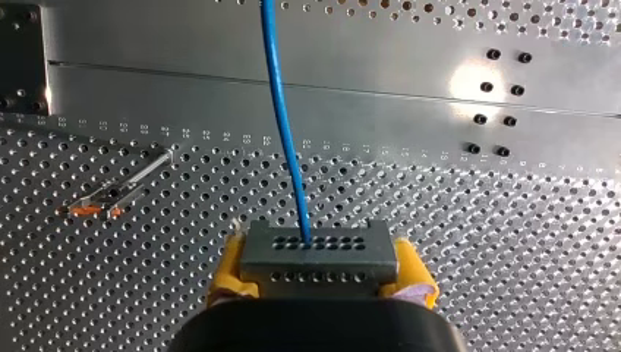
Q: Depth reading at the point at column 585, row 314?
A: 50.3 centimeters
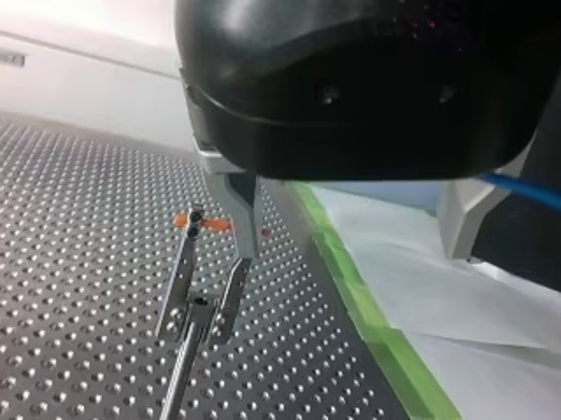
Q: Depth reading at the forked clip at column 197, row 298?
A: 23.3 centimeters
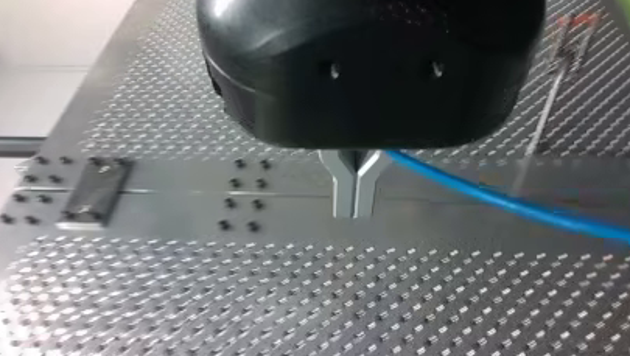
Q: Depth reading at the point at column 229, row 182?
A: 53.0 centimeters
